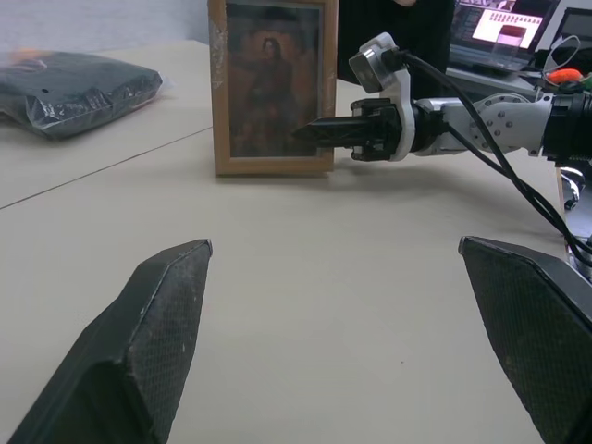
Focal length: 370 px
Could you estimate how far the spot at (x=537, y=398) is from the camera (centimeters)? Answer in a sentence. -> The distance from the camera to the spot at (x=537, y=398) is 7.0 cm.
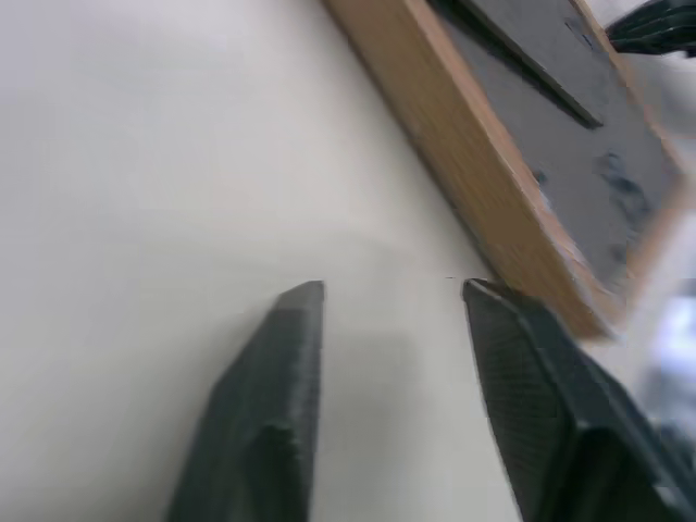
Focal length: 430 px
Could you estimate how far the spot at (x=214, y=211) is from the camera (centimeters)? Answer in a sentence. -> The distance from the camera to the spot at (x=214, y=211) is 9.8 cm.
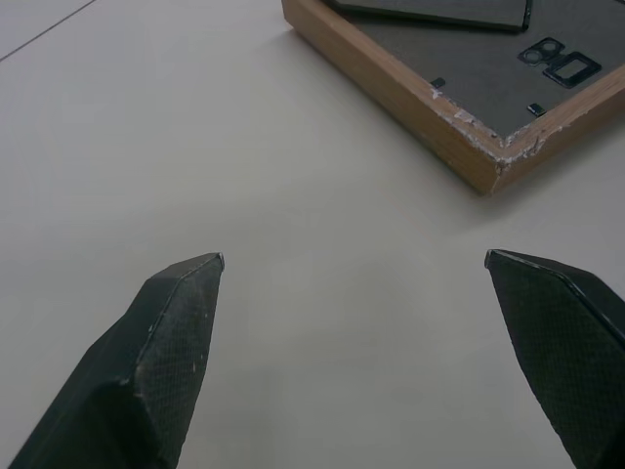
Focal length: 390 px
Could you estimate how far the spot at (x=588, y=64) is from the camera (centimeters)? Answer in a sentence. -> The distance from the camera to the spot at (x=588, y=64) is 15.0 cm.
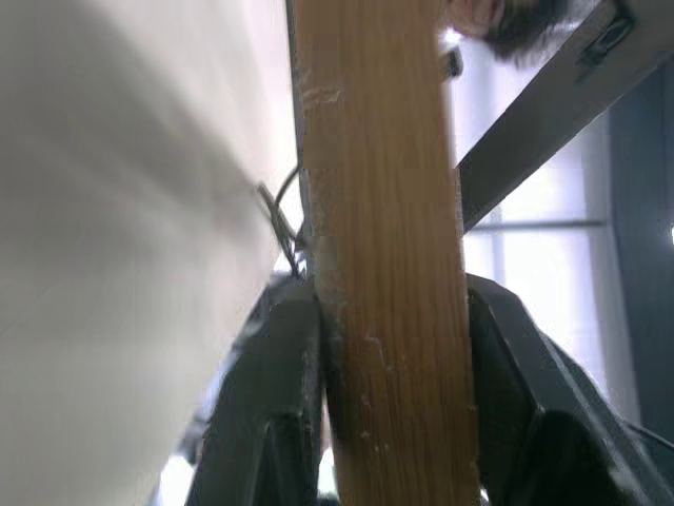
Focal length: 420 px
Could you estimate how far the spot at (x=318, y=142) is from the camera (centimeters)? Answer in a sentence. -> The distance from the camera to the spot at (x=318, y=142) is 7.0 cm.
